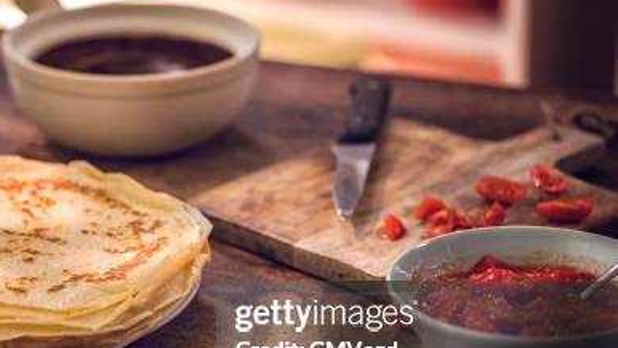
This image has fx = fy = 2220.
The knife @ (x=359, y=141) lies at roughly 1.51 metres from the camera.
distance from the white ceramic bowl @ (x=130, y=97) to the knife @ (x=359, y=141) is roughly 0.16 metres
